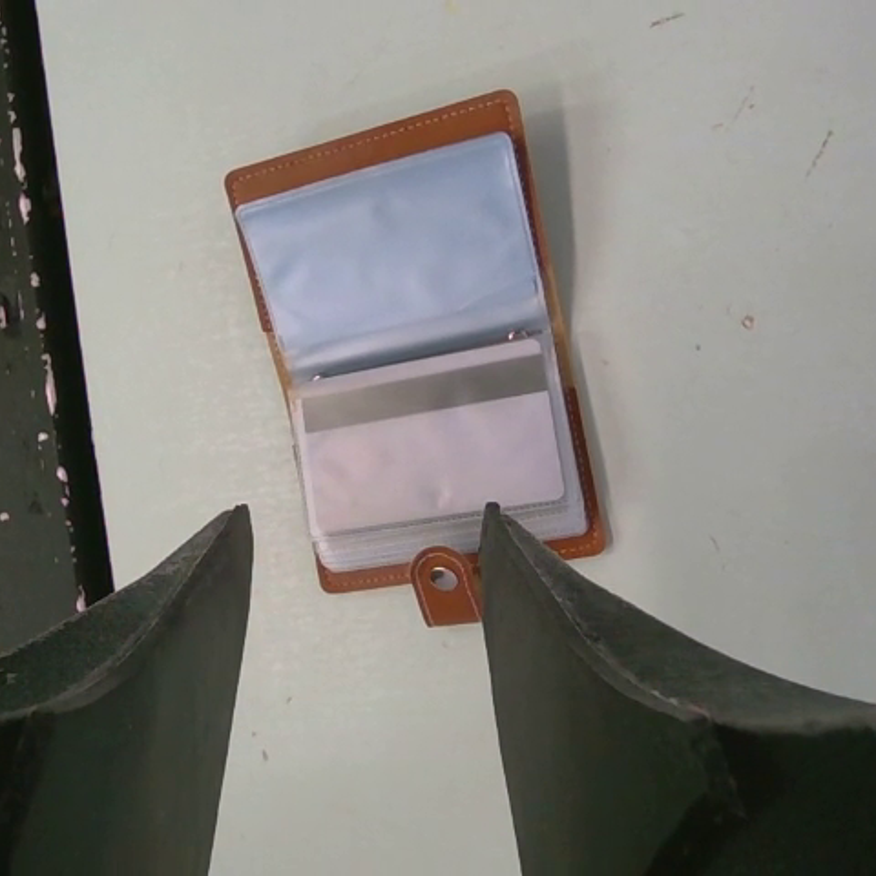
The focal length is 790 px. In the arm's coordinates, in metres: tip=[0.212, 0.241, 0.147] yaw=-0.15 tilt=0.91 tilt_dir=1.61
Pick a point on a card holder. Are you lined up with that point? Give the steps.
Card holder: at (395, 247)
Going straight down, the gripper lands at: (451, 487)
Error right in the picture ≈ -0.018 m
Error up in the picture ≈ 0.079 m
Picture right, in the arm's axes = (cos(yaw), sin(yaw)) = (cos(-0.15), sin(-0.15)) = (0.989, -0.149)
Picture up, in the arm's axes = (-sin(yaw), cos(yaw)) = (0.149, 0.989)
Move = error right × picture right + error up × picture up = -0.018 × (0.989, -0.149) + 0.079 × (0.149, 0.989) = (-0.006, 0.081) m
New position = tip + move = (0.212, 0.241) + (-0.006, 0.081) = (0.206, 0.322) m
Distance to move = √((-0.006)² + 0.081²) = 0.081 m
Lined up (within 0.02 m)? 0.081 ≥ 0.02, so no
